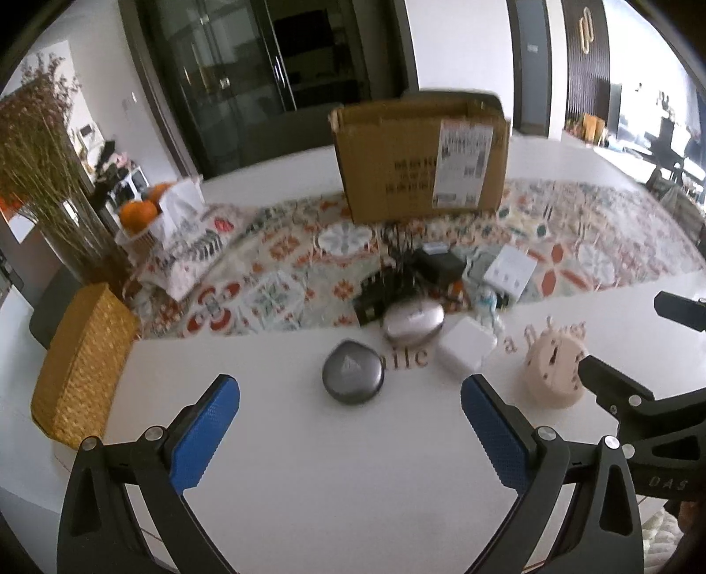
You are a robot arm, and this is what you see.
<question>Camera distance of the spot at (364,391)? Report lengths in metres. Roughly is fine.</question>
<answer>Close to 0.22 metres.</answer>
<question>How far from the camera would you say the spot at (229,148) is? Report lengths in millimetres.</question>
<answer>1480 millimetres.</answer>
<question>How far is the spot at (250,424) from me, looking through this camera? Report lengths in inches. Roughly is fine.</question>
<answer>About 9 inches.</answer>
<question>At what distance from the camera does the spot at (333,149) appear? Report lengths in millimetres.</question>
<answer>660 millimetres, roughly.</answer>
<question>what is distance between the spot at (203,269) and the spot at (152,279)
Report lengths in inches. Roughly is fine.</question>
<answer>Around 4 inches.</answer>
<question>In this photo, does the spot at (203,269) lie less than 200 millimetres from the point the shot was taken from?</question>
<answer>No</answer>
